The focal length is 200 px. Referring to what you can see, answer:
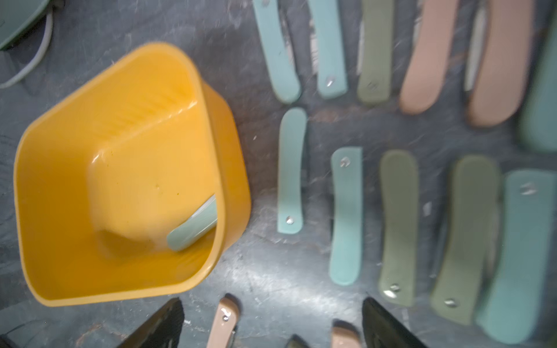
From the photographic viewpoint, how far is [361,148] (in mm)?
155

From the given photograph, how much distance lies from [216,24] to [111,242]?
10.80 inches

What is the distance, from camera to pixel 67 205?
0.237 metres

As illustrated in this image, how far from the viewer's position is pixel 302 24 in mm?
174

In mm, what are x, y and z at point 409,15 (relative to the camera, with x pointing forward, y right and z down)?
(145, 102, -109)

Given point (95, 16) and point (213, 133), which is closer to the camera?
point (213, 133)

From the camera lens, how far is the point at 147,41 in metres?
0.243

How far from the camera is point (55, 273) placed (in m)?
0.204

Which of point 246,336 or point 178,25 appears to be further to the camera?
point 178,25

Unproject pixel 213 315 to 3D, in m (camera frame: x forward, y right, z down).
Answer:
(0.204, -0.062, 0.139)

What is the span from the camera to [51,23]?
315 mm

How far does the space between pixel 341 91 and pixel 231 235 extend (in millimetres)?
134

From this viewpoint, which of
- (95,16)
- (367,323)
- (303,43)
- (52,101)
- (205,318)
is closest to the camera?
(367,323)

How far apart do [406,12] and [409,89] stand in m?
0.058

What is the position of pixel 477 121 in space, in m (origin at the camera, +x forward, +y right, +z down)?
(0.127, 0.133, -0.032)

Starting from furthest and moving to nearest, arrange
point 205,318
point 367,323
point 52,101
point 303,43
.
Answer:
point 52,101, point 205,318, point 303,43, point 367,323

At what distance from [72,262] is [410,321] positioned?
0.334 m

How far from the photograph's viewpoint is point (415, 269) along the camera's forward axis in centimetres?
14.4

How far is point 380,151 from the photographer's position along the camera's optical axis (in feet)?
0.496

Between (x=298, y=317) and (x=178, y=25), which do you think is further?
(x=178, y=25)

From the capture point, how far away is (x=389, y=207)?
0.471ft

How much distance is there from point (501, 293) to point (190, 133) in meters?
0.275

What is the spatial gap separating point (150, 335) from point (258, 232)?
12.4 cm
